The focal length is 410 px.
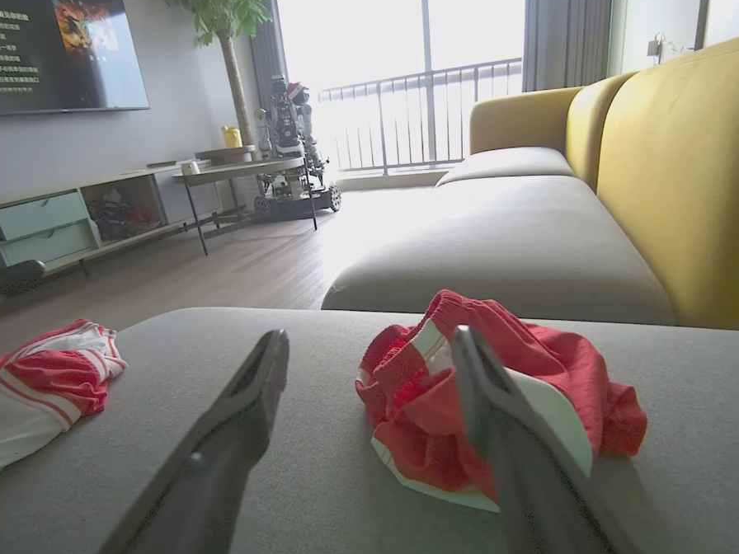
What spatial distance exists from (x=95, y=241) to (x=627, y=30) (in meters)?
3.143

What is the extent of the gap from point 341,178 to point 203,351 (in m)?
3.652

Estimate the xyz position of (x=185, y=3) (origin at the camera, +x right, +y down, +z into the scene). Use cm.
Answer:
(-134.9, -201.5, 290.8)

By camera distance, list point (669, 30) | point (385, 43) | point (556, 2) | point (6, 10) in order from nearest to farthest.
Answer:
point (669, 30) < point (6, 10) < point (556, 2) < point (385, 43)

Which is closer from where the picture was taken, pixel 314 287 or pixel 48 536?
pixel 48 536

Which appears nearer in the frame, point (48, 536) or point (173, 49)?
point (48, 536)

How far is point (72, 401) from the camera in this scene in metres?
0.358

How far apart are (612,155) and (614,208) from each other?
192 millimetres

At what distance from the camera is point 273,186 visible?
3.147 meters

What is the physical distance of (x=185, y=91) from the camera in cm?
306.0

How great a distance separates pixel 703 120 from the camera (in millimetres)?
543

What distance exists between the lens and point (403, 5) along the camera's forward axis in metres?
3.346

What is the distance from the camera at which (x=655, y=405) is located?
0.979ft

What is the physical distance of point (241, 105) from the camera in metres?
3.306

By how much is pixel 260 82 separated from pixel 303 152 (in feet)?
4.627

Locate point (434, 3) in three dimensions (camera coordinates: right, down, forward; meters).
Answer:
(0.529, -2.227, 3.272)

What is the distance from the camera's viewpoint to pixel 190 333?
52.9 centimetres

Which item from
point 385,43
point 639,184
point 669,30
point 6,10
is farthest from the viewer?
point 385,43

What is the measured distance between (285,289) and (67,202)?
125.8 cm

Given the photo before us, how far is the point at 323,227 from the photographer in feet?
8.687

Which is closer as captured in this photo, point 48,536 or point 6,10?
point 48,536

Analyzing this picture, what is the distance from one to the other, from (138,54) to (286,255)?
6.169ft

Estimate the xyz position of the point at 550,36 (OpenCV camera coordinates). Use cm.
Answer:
(131.7, -174.8, 293.0)
